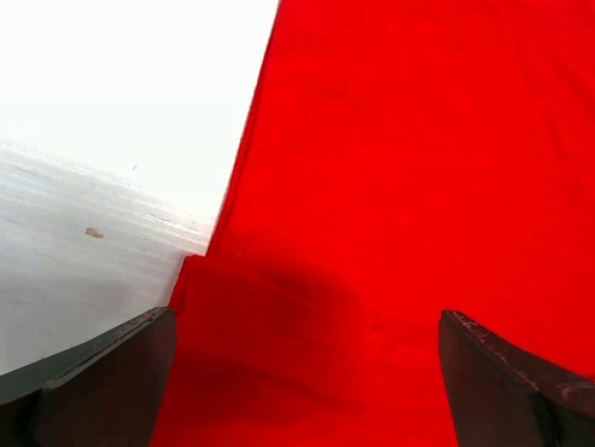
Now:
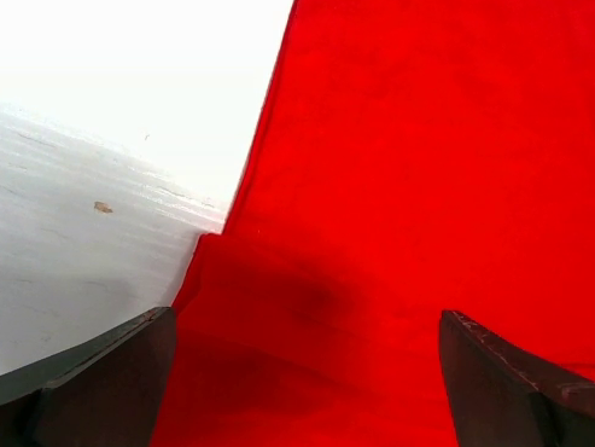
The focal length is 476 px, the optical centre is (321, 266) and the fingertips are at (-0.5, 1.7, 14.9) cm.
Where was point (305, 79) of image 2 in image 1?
[282, 108]
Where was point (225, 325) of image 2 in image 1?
[211, 341]
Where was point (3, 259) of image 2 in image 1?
[0, 282]
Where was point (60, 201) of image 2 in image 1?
[54, 227]
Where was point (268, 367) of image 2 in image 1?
[254, 382]
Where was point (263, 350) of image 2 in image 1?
[249, 365]
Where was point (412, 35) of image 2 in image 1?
[381, 65]
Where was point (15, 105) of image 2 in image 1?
[12, 141]
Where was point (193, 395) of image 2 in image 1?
[181, 408]
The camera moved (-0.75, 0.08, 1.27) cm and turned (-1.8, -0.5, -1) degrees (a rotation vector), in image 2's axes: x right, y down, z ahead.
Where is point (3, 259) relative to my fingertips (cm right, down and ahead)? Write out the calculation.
Same point in image 1: (0, 282)
Lens distortion: small
Corrected for the turn = (0, 282) rotated by (1.8, 0.5, 1) degrees = (6, 261)
Shift in x = 6 - 3 = 3 px, too small to triangulate
Estimated depth ≈ 16.3 cm
Right of the camera ≈ -11.1 cm
Down from the camera ≈ -0.3 cm
From the fingertips = (right, down, depth) - fingertips = (-11.1, -0.3, 16.3) - (-0.5, 1.7, 14.9) = (-10.6, -2.0, 1.4) cm
If I closed now, would that point be between the fingertips? no
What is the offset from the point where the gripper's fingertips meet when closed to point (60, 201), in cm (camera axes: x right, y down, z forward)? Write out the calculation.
Same point in image 1: (54, 227)
Lens distortion: small
Corrected for the turn = (54, 227) rotated by (1.8, 0.5, 1) degrees = (59, 208)
Shift in y = 208 - 201 = 7 px, too small to triangulate
Estimated depth ≈ 16.3 cm
Right of the camera = (x - centre x) * depth / focal length = (60 - 321) * 16.3 / 476 = -8.9 cm
Down from the camera = (y - centre y) * depth / focal length = (201 - 266) * 16.3 / 476 = -2.2 cm
From the fingertips = (right, down, depth) - fingertips = (-8.9, -2.2, 16.3) - (-0.5, 1.7, 14.9) = (-8.4, -3.9, 1.4) cm
If I closed now, would that point be between the fingertips? no
